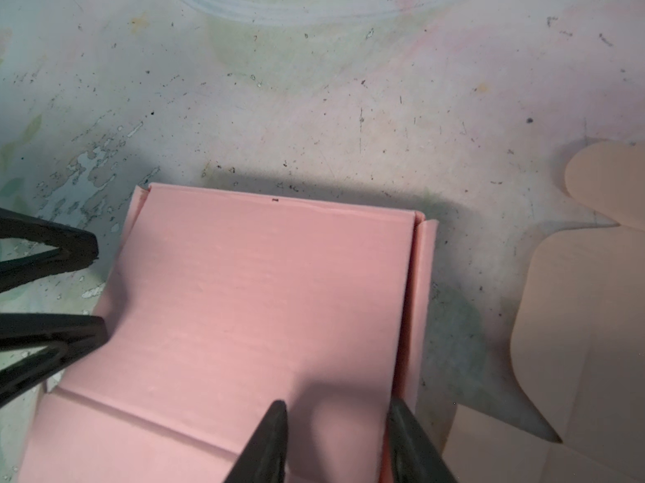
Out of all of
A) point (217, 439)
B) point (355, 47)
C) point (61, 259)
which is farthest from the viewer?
point (355, 47)

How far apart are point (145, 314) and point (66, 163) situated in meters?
0.207

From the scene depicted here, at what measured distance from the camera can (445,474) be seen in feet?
0.198

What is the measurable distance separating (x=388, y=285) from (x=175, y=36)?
0.277 meters

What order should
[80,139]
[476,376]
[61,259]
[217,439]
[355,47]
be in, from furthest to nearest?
[80,139] > [355,47] > [61,259] > [476,376] > [217,439]

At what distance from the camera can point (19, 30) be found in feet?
1.048

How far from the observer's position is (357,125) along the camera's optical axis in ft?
0.608

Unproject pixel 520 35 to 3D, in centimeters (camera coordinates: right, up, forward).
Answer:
(12.1, 11.8, 17.2)

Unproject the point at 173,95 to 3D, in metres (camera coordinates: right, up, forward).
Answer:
(-0.119, 0.110, 0.237)

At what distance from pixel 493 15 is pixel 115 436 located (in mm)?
289

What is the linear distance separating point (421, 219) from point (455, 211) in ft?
0.158

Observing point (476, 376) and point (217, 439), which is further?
point (476, 376)

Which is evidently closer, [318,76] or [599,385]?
[599,385]

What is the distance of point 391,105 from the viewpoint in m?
0.183

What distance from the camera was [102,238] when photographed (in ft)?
0.719

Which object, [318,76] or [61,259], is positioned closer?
[61,259]

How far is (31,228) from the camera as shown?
0.144m

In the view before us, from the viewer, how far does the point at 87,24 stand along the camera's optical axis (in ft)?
0.954

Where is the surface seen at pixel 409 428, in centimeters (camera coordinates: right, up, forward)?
(2.4, -4.9, 7.5)

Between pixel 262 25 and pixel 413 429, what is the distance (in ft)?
0.882

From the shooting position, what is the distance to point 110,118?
0.250 m

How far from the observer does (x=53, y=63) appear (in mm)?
290
